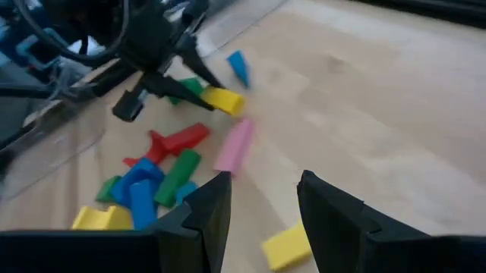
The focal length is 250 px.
Q1. how far do I still have to push forward to be even with the yellow block at pixel <93, 219>
A1. 155 mm.

Q2. Exercise: find the lateral displacement from the fingertips to the blue block at pixel <237, 61>.
A2. Left by 23 mm.

Q3. how far is the pink block at pixel <238, 139> away from the gripper tips
A3. 192 mm.

Q4. Measure the gap from the fingertips to the green block at pixel <178, 177>.
A4. 212 mm.

Q5. Looking down the gripper's axis, how far ahead of the tips is the blue block at pixel <237, 61>?
A5. 294 mm.

Q6. How far left/right must the TCP travel to sit in line with the yellow block at pixel <93, 219>?
A6. Left by 201 mm.

Q7. How much should the hand move up or down, in its own frame, to line up with the yellow block at pixel <93, 219>?
A7. Down by 149 mm.

Q8. Would you say the end effector should go up or down, in its camera view, to point directly at the blue block at pixel <237, 61>?
A8. Up.

